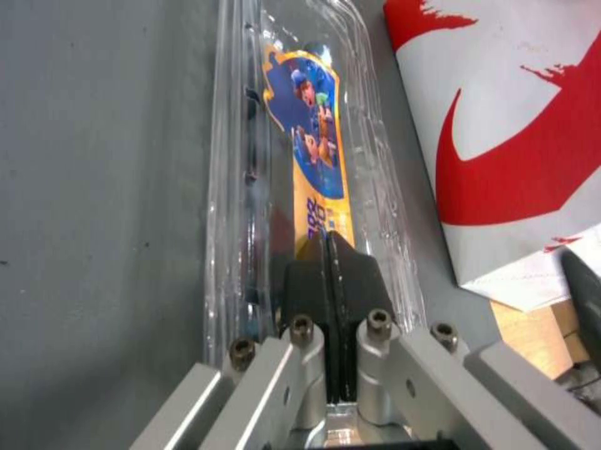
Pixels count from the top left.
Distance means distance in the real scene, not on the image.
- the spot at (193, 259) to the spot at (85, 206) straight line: 0.039 meters
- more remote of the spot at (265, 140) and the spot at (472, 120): the spot at (472, 120)
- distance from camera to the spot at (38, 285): 0.088 meters
